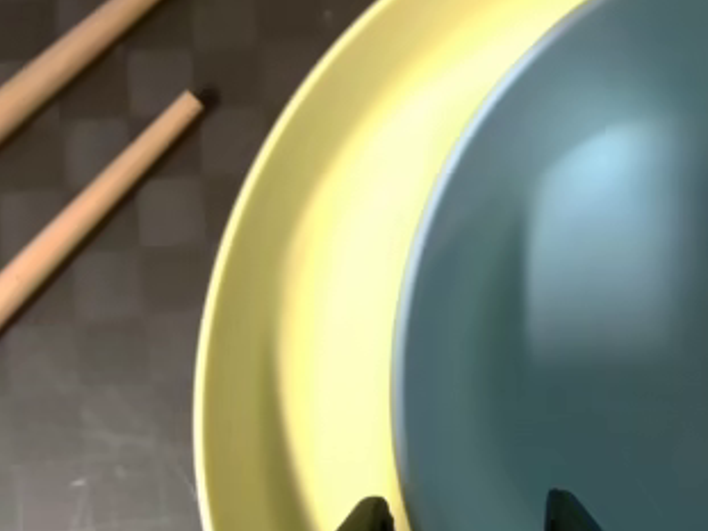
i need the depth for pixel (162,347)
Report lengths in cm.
Approx. 14.1 cm

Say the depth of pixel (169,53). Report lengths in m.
Approx. 0.147 m

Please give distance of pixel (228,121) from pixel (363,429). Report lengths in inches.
Approx. 2.5 in

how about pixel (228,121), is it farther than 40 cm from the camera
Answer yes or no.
No

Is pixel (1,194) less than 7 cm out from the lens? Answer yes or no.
No

